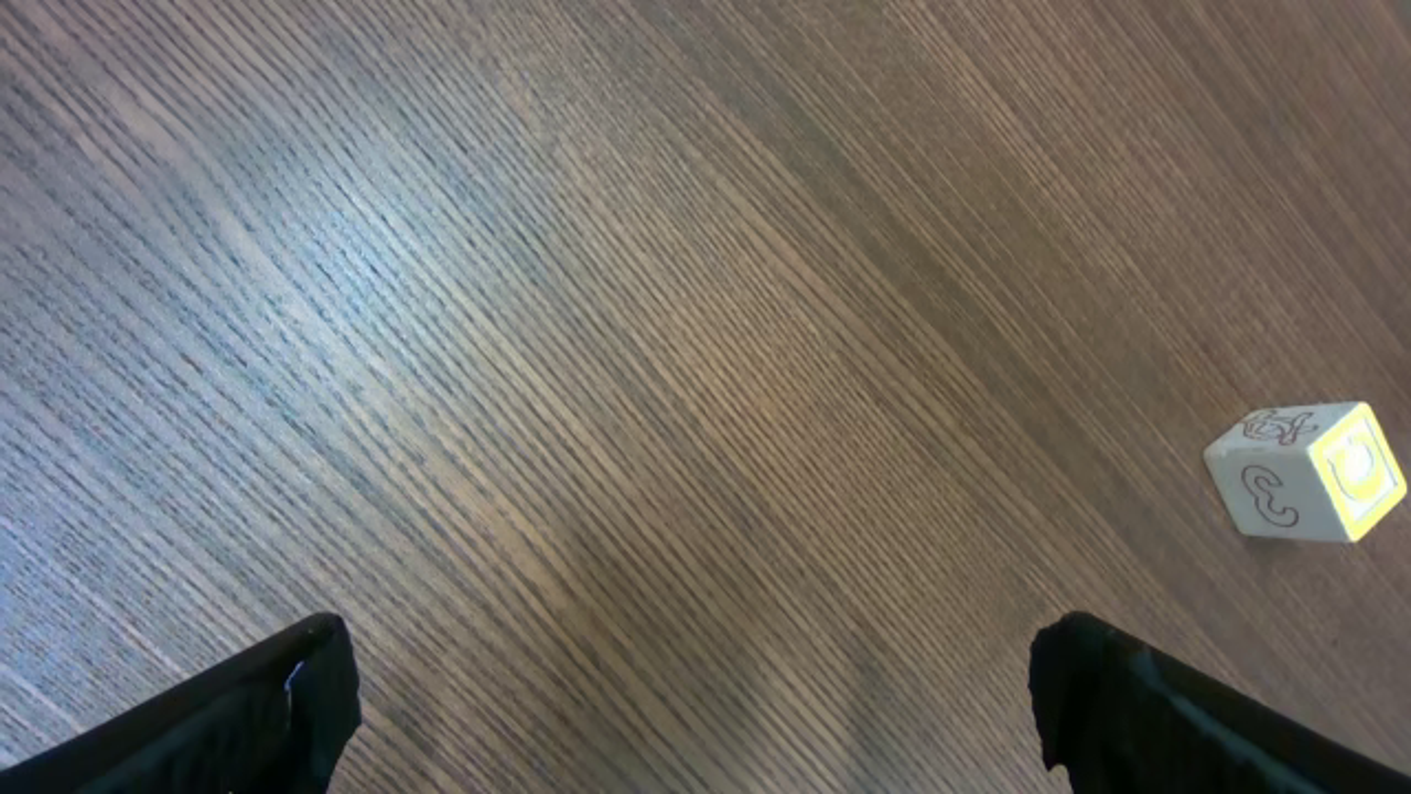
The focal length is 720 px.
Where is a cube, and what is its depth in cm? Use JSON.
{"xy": [1301, 464], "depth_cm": 19.5}
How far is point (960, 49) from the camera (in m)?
0.216
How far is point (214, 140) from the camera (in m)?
0.149
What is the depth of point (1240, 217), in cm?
24.4
